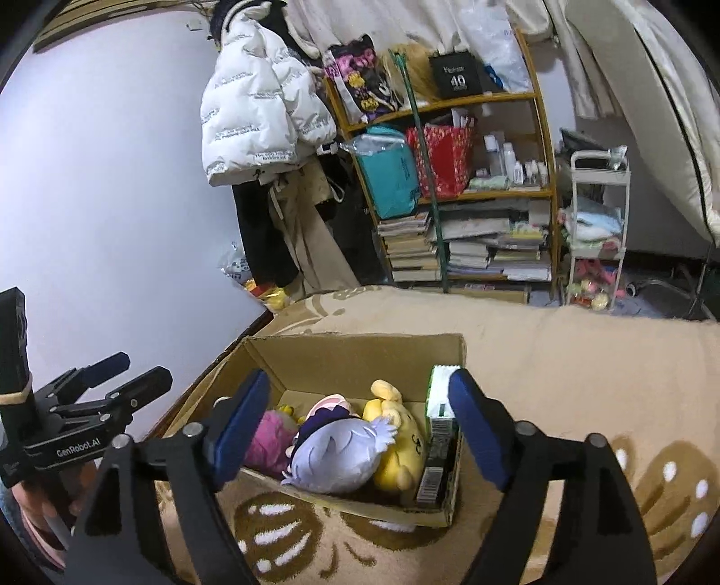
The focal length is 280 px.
Which one is less deep in the scene, pixel [343, 232] or pixel [424, 83]? Tell me briefly.
Answer:
Should be pixel [424, 83].
What's the camera's distance to pixel [294, 461], in mm? Tell me briefly.
Answer:
Pixel [294, 461] sits about 159 mm away.
From the camera, how far is pixel [372, 132], in mm? Tell me briefly.
Answer:
836 mm.
How far into the scene is pixel [312, 245], counting from the camera, in mm? Tell me briefly.
Answer:
Looks like 1110 mm.
Between pixel [312, 245] and pixel [309, 191], what's the distance, in mm? Tell me briefly.
Answer:
Just about 220 mm.
Next: pixel [363, 128] or pixel [309, 191], which is closer to the camera? Tell me briefly.
Answer:
Pixel [363, 128], it seems.
